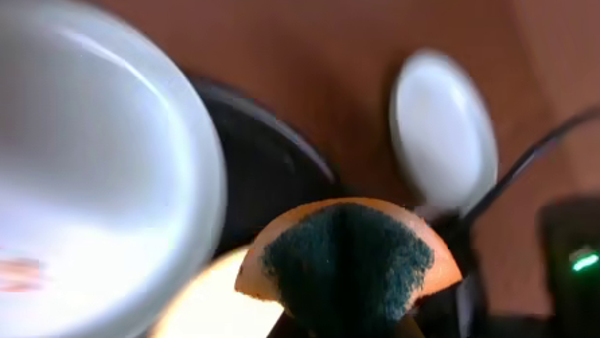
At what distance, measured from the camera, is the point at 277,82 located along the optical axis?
37.9 centimetres

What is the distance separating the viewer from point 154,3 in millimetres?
327

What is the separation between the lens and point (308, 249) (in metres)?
0.072

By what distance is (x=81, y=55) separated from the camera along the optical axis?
0.830 ft

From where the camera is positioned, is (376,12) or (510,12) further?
(510,12)

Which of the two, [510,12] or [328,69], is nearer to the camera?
[328,69]

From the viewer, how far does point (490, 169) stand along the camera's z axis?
0.516 metres

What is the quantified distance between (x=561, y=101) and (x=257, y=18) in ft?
1.794

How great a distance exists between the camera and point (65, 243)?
250 mm

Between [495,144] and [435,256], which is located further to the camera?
[495,144]

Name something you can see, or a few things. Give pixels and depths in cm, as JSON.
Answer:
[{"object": "sponge", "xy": [347, 261], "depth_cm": 7.1}]

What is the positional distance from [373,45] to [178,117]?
0.269 metres

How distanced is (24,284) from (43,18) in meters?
0.139

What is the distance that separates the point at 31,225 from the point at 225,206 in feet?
0.373

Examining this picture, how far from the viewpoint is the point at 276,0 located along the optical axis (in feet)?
1.324

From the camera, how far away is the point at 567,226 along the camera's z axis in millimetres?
203

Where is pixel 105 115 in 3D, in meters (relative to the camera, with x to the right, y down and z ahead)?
(-0.114, -0.032, 0.268)

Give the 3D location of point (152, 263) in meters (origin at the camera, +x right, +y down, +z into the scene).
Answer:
(-0.087, 0.056, 0.274)
